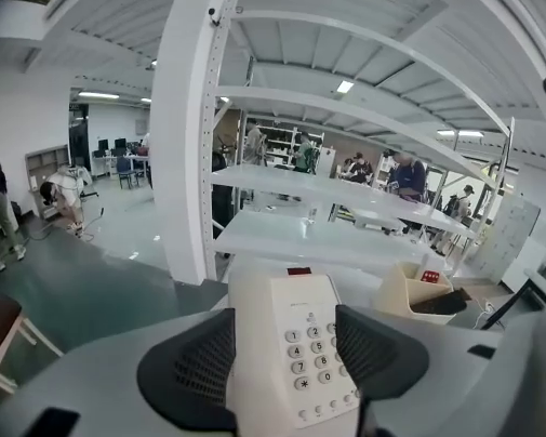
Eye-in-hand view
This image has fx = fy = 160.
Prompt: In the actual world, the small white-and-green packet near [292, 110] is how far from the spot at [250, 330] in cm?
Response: no small white-and-green packet visible

